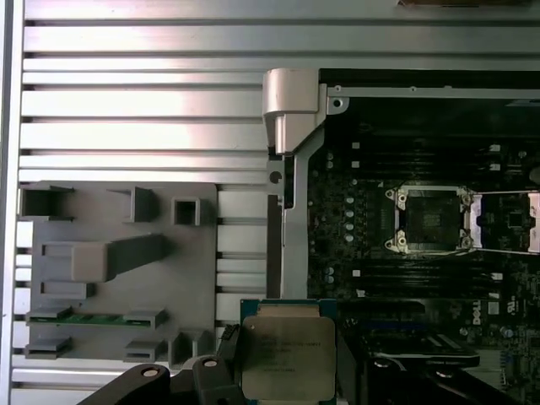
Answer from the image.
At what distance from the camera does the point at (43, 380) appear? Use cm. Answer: The camera sees the point at (43, 380) at a depth of 39.2 centimetres.
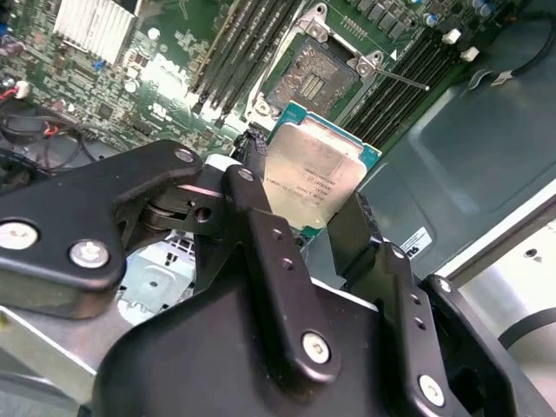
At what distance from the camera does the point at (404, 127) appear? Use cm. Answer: The camera sees the point at (404, 127) at a depth of 29.5 centimetres.
